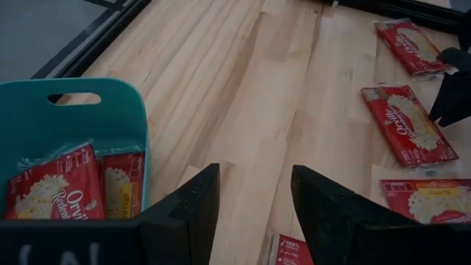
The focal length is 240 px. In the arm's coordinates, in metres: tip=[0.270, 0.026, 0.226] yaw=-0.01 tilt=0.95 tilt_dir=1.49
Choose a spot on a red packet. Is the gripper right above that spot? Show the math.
Red packet: at (419, 144)
Going straight down, the gripper lands at: (229, 253)
Offset right in the picture ≈ 0.311 m
Offset up in the picture ≈ 0.160 m
Picture right, in the arm's axes = (cos(yaw), sin(yaw)) = (cos(-0.01), sin(-0.01)) = (1.000, -0.010)
Picture up, in the arm's axes = (-sin(yaw), cos(yaw)) = (0.010, 1.000)
Move = offset right × picture right + offset up × picture up = 0.311 × (1.000, -0.010) + 0.160 × (0.010, 1.000) = (0.313, 0.157) m
Target = tip + move = (0.270, 0.026) + (0.313, 0.157) = (0.583, 0.183) m
Distance to move = √(0.313² + 0.157²) = 0.350 m
Lined up (within 0.02 m)? 0.350 ≥ 0.02, so no
